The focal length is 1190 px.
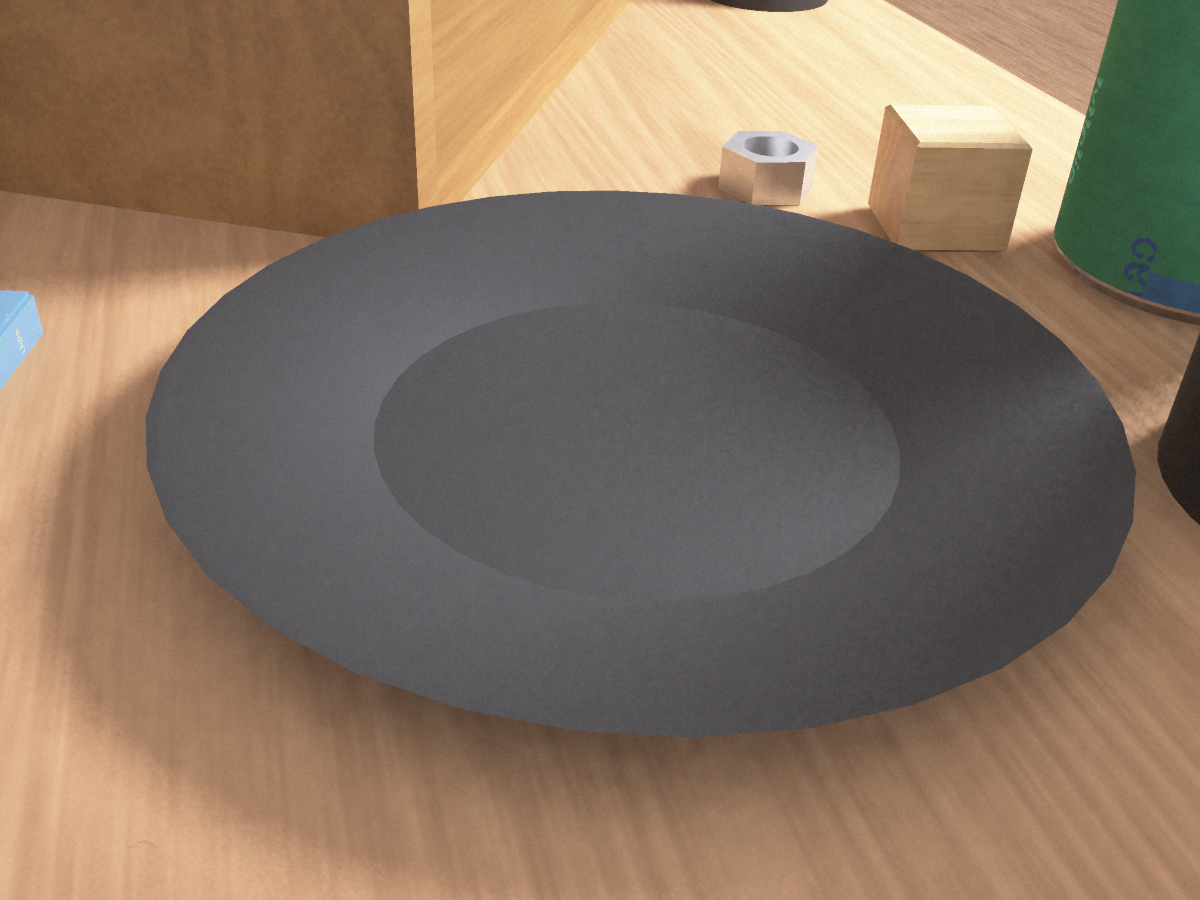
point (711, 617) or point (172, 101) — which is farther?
point (172, 101)

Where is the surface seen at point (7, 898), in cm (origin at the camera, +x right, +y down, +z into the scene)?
(-7.8, 5.9, 15.7)

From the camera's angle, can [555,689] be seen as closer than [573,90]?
Yes

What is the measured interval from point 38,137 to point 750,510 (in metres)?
0.232

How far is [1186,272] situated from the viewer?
29.5 centimetres

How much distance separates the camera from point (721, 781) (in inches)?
7.00

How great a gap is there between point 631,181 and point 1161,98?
0.489 feet

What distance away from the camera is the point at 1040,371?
252mm

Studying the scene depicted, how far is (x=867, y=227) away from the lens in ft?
1.133

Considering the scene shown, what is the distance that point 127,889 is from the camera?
6.25 inches

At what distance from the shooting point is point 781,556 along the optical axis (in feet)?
0.706

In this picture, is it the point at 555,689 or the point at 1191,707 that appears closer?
the point at 555,689

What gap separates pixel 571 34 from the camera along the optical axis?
0.445 m

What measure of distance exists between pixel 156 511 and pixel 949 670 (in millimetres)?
145

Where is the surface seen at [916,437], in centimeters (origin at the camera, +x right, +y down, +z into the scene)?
(6.5, -0.3, 24.6)

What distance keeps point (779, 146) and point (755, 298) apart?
0.095 meters

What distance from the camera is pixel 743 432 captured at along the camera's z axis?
24.8 cm

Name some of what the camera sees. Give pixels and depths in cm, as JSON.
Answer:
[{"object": "block", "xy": [948, 177], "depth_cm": 32.0}, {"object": "nut", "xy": [767, 172], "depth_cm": 34.9}]
